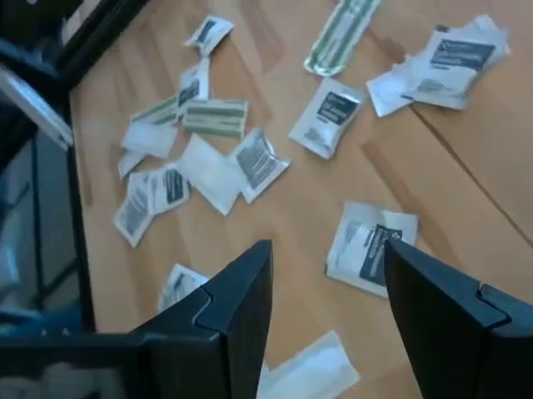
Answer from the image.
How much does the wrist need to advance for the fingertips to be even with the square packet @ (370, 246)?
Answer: 0.115 m.
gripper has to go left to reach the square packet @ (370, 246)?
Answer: Nope.
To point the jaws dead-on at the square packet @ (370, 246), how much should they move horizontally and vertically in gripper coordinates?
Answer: Right 0.034 m, down 0.057 m.
